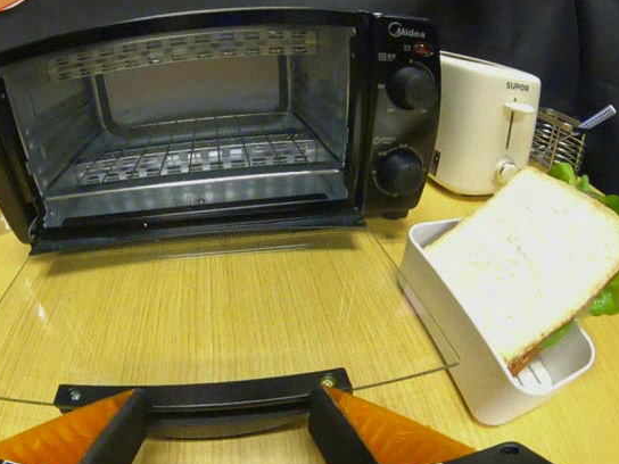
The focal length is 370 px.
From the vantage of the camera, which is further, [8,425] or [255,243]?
[255,243]

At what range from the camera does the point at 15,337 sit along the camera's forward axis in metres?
0.179

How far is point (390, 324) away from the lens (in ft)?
0.732

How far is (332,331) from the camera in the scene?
21.7cm

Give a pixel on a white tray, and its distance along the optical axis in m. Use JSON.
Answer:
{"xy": [480, 371], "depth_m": 0.157}

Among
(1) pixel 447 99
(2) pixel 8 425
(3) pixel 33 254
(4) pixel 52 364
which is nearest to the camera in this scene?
(2) pixel 8 425

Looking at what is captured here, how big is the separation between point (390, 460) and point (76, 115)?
402mm

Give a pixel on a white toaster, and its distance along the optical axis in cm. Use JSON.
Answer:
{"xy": [480, 137], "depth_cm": 31.1}

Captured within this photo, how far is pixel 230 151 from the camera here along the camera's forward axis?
34.2 cm

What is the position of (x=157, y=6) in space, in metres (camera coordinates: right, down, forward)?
(-0.237, -0.454, 0.477)

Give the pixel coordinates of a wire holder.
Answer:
[559, 143]

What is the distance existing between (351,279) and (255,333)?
0.085 meters

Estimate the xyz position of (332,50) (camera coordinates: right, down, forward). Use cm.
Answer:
(2.4, -15.5, 24.5)

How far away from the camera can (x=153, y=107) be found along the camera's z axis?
1.333 ft

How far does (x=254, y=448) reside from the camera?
0.480 feet

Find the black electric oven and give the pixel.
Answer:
(197, 121)

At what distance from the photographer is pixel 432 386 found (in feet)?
0.603

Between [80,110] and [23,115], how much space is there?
0.418ft

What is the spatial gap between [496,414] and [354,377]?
0.085 metres

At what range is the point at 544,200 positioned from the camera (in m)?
0.199

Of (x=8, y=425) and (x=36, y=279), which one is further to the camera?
(x=36, y=279)
